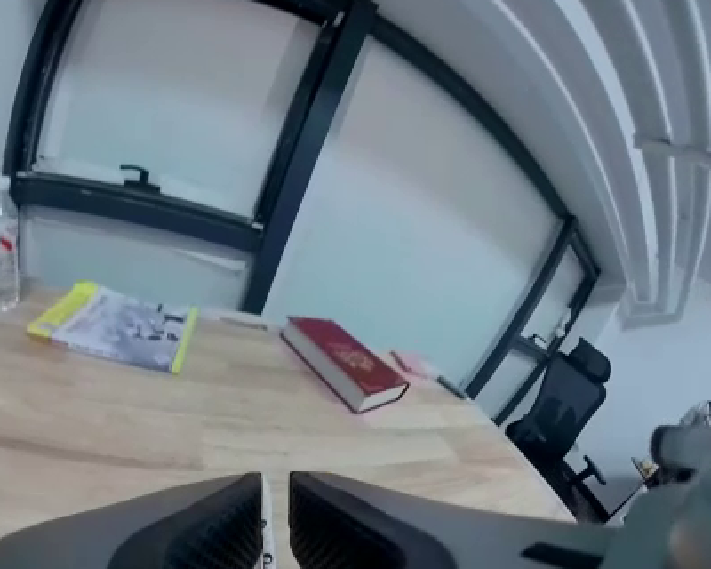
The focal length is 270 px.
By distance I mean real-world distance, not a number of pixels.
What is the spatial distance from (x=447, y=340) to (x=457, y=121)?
1127 millimetres

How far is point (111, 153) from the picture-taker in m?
0.61

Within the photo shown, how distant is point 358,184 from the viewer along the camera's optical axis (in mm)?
1045

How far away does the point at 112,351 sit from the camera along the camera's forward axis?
281 millimetres

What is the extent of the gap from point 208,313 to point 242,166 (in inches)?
21.40

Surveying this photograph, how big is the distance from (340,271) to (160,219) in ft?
2.31

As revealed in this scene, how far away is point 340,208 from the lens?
3.427 feet

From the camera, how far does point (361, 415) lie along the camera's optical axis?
47.0cm

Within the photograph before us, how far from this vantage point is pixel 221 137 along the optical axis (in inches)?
30.33

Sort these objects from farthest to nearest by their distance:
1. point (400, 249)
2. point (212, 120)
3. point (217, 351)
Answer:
point (400, 249)
point (212, 120)
point (217, 351)

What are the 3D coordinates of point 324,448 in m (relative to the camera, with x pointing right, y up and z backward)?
(-0.034, -0.237, -0.344)

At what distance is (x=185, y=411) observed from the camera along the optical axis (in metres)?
0.28

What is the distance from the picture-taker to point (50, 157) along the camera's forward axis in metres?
0.50

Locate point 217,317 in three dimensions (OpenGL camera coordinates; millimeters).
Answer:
(-312, -69, -557)

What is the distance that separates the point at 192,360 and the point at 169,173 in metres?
0.69

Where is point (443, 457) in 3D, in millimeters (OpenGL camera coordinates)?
(188, -319, -462)

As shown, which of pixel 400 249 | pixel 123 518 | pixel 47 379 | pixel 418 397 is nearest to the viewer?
pixel 123 518

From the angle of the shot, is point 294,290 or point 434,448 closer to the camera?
point 434,448

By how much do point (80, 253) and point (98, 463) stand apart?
88.3 cm

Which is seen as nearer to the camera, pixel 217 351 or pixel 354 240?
pixel 217 351

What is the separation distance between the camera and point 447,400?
72.4cm

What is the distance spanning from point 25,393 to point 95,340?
0.457ft

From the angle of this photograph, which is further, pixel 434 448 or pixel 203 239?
pixel 203 239
